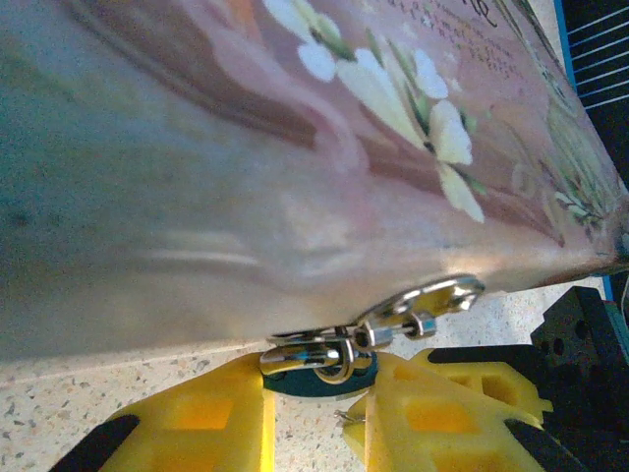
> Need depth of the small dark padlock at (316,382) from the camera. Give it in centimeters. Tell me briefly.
The z-distance from the camera to the small dark padlock at (316,382) is 8.0 cm.
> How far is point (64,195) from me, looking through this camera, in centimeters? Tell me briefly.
The distance from the camera to point (64,195) is 3.8 cm.
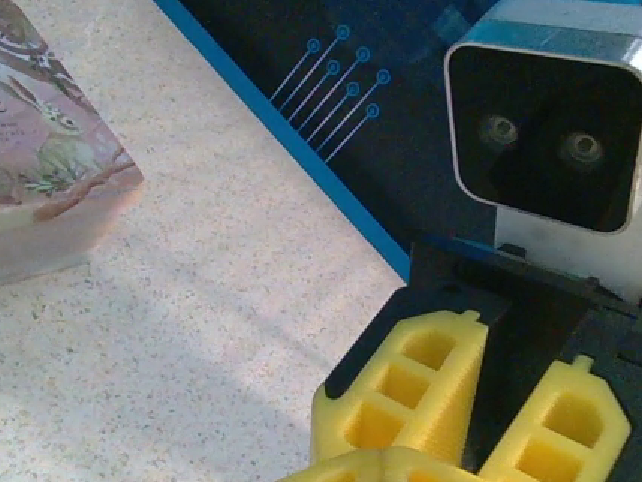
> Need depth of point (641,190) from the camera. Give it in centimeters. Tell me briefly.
The z-distance from the camera to point (641,190) is 12.0 cm.
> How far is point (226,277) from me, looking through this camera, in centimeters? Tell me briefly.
The distance from the camera to point (226,277) is 51.6 cm.
